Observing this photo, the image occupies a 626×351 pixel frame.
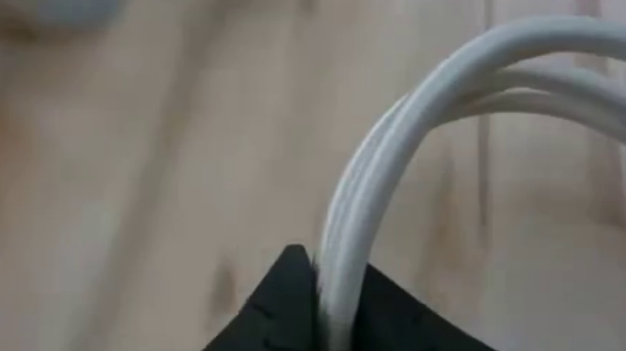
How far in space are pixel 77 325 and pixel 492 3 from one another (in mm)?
230

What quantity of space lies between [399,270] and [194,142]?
10.3 cm

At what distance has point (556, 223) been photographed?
168 mm

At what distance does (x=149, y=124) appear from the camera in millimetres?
205

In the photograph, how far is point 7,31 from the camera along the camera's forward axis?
0.241m

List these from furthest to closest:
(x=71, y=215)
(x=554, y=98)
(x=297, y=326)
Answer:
(x=71, y=215) → (x=554, y=98) → (x=297, y=326)

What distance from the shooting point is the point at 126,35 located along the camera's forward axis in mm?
234

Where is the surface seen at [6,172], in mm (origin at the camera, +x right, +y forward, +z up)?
(-141, 198, 2)

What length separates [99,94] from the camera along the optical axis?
8.51 inches

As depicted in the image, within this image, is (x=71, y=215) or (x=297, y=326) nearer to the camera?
(x=297, y=326)

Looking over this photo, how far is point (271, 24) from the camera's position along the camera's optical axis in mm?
228

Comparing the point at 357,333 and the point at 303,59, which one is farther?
the point at 303,59

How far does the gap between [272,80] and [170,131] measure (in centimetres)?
5.2

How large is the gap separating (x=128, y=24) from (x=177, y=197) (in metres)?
0.113

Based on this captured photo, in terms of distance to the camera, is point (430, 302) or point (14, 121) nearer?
point (430, 302)

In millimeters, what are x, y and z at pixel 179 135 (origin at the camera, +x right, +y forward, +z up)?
(-60, 200, 18)

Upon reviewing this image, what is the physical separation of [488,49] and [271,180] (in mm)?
105

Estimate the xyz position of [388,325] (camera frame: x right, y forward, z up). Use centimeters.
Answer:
(1.1, 6.9, -2.3)

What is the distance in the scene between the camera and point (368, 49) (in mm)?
214

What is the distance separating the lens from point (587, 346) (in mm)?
147

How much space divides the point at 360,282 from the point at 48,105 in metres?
0.199

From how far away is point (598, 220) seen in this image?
16.7cm

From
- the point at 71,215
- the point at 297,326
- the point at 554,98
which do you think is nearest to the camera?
the point at 297,326
